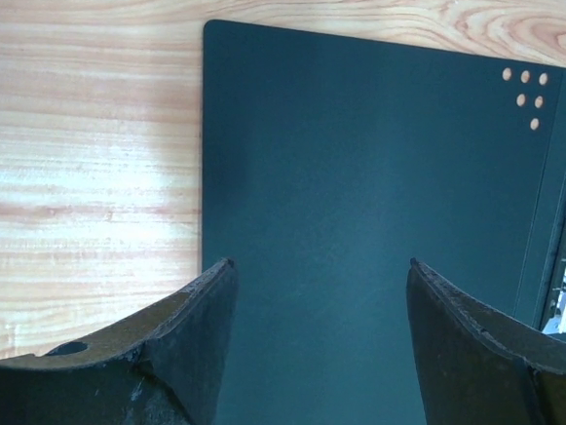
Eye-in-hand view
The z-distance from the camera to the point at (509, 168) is 27.7 cm.
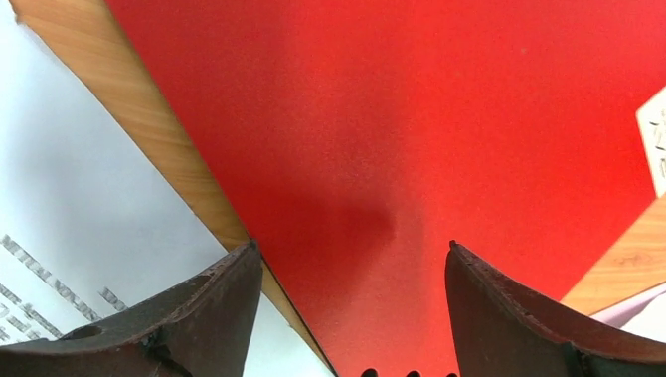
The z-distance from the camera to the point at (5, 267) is 12.1 cm.
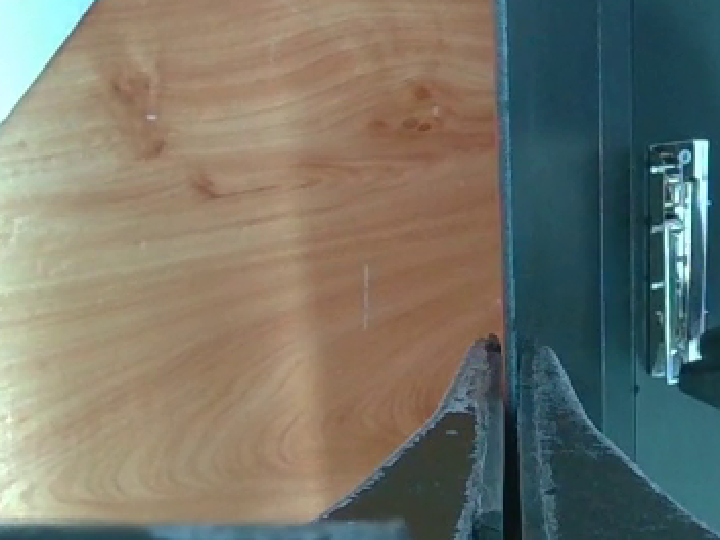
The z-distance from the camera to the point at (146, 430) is 30.0 cm.
